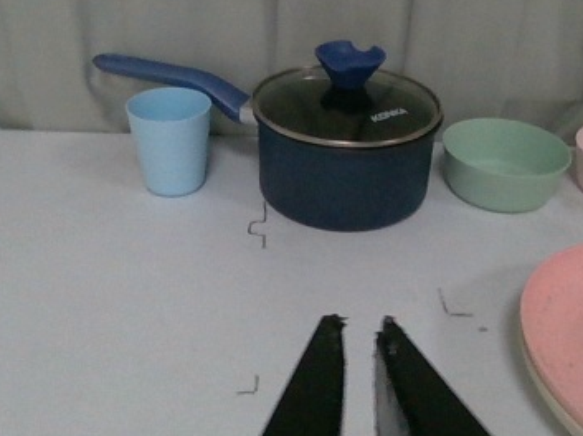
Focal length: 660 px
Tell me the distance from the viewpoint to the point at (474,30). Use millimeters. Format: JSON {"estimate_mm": 619}
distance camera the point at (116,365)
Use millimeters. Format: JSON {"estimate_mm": 446}
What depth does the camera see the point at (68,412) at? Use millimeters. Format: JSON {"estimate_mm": 414}
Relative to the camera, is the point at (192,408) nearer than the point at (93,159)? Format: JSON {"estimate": true}
